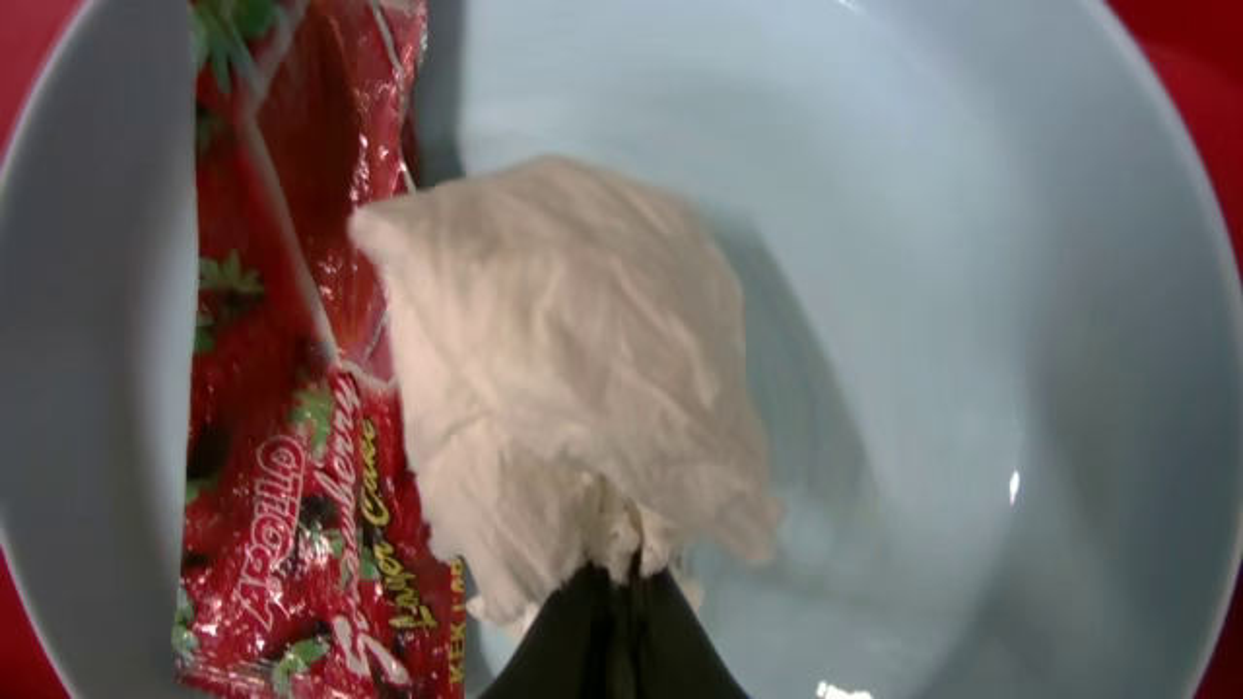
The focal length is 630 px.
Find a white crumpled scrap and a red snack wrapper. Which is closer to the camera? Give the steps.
White crumpled scrap: pixel (564, 369), depth ≈ 7.9 cm
Red snack wrapper: pixel (292, 389), depth ≈ 10.6 cm
Comparison: 7.9 < 10.6
Closer to the camera: white crumpled scrap
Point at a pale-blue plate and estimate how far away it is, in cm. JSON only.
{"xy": [933, 292], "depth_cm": 9.1}
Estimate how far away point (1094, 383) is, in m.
0.083
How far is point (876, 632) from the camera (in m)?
0.102
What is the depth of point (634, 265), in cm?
8.4
